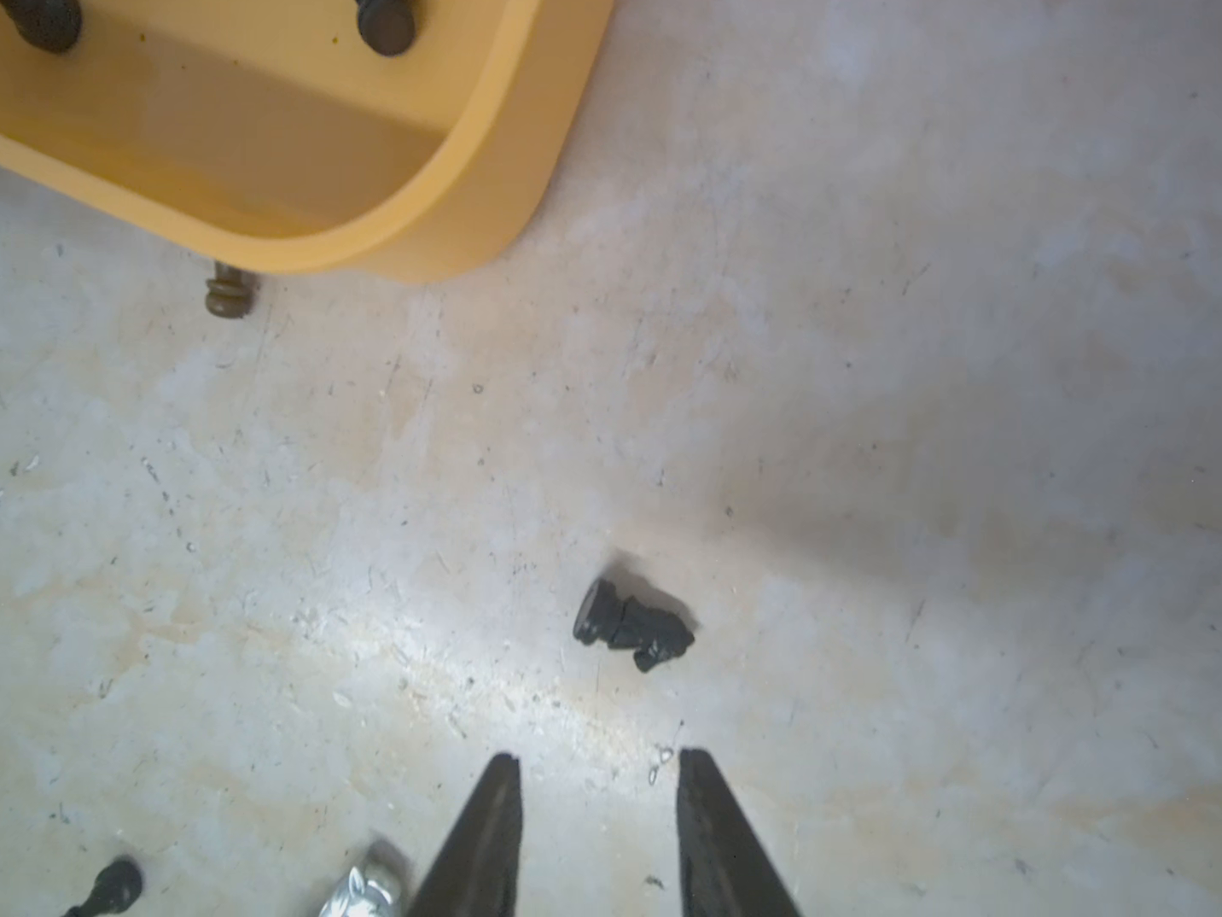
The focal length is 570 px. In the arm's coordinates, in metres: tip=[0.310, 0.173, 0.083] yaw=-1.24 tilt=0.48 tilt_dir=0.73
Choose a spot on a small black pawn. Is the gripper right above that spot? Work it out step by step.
Small black pawn: pixel (40, 4)
Spot straight below the gripper: (650, 624)
Gap right in the picture ≈ -0.192 m
Gap up in the picture ≈ 0.170 m
Picture right, in the arm's axes = (cos(yaw), sin(yaw)) = (cos(-1.24), sin(-1.24)) = (0.325, -0.946)
Picture up, in the arm's axes = (-sin(yaw), cos(yaw)) = (0.946, 0.325)
Move = gap right · picture right + gap up · picture up = -0.192 · (0.325, -0.946) + 0.170 · (0.946, 0.325) = (0.098, 0.237) m
Target = tip + move = (0.310, 0.173) + (0.098, 0.237) = (0.408, 0.410) m
Distance to move = √(0.098² + 0.237²) = 0.256 m
Lined up (within 0.02 m)? 0.256 ≥ 0.02, so no
